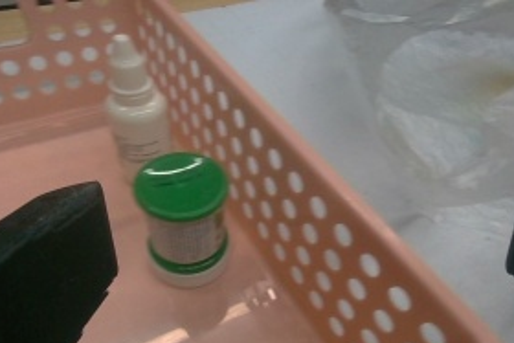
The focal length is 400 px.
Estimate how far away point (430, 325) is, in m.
0.123
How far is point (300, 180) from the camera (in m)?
0.155
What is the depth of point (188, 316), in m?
0.188
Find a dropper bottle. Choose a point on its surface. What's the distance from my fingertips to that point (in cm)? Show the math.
Where the fingertips would meet: at (310, 203), depth ≈ 10.8 cm
Dropper bottle: at (136, 105), depth ≈ 19.6 cm
Forward = object depth - fingertip depth = 19.6 - 10.8 = 8.8 cm
Right of the fingertips ≈ -8.2 cm
Down from the fingertips ≈ -5.2 cm
Total distance = √(forward² + right² + down²) = √(8.8² + (-8.2)² + (-5.2)²) = 13.1 cm
